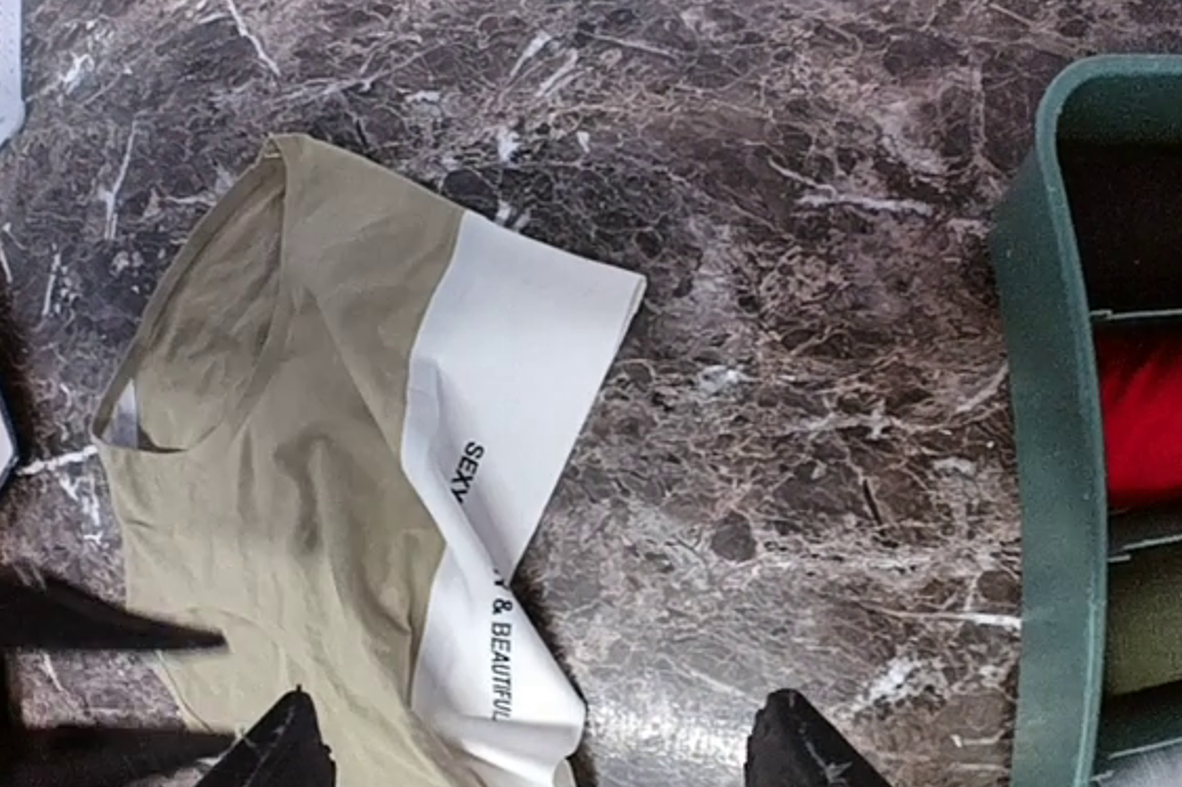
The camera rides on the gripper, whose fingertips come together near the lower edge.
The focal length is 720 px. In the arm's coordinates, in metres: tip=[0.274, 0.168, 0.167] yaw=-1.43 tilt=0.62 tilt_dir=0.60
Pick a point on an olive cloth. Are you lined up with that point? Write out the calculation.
Olive cloth: pixel (351, 395)
Where the gripper would land if lowered vertically: (674, 592)
Error right in the picture ~ -0.128 m
Error up in the picture ~ 0.074 m
Picture right, in the arm's axes = (cos(yaw), sin(yaw)) = (cos(-1.43), sin(-1.43)) = (0.140, -0.990)
Picture up, in the arm's axes = (-sin(yaw), cos(yaw)) = (0.990, 0.140)
Move = error right * picture right + error up * picture up = -0.128 * (0.140, -0.990) + 0.074 * (0.990, 0.140) = (0.055, 0.137) m
Goal = tip + move = (0.274, 0.168) + (0.055, 0.137) = (0.329, 0.305) m
Length of the move = sqrt(0.055**2 + 0.137**2) = 0.148 m
Lined up (within 0.02 m)? 0.148 >= 0.02, so no
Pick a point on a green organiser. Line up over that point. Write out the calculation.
Green organiser: pixel (1122, 97)
Where the gripper would land if lowered vertically: (674, 592)
Error right in the picture ~ 0.140 m
Error up in the picture ~ 0.135 m
Picture right, in the arm's axes = (cos(yaw), sin(yaw)) = (cos(-1.43), sin(-1.43)) = (0.140, -0.990)
Picture up, in the arm's axes = (-sin(yaw), cos(yaw)) = (0.990, 0.140)
Move = error right * picture right + error up * picture up = 0.140 * (0.140, -0.990) + 0.135 * (0.990, 0.140) = (0.153, -0.120) m
Goal = tip + move = (0.274, 0.168) + (0.153, -0.120) = (0.427, 0.048) m
Length of the move = sqrt(0.153**2 + (-0.120)**2) = 0.194 m
Lined up before moving (within 0.02 m)? 0.194 >= 0.02, so no
